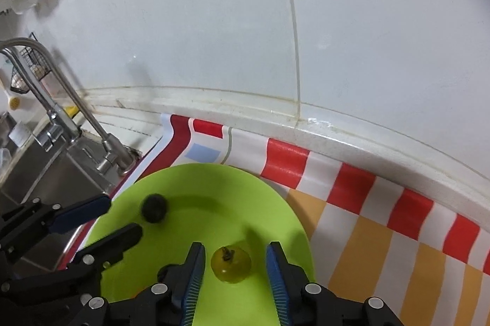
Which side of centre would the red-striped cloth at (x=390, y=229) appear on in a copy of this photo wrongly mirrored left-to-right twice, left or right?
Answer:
right
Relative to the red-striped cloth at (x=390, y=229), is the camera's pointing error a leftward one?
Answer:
yes
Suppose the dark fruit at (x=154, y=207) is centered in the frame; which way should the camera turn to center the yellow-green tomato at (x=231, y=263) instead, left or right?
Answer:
right
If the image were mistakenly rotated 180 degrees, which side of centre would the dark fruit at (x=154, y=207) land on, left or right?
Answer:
right
